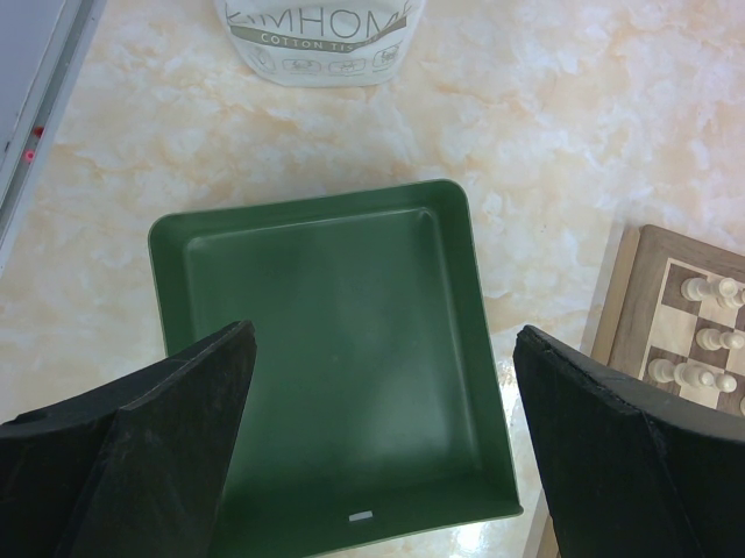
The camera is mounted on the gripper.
Q1. If the gripper had to move its fingertip point to the white pack, what x, y, z displacement in inches along the camera axes (x right, y down, z forward) would that be?
A1. -1.7, -6.2, 4.5

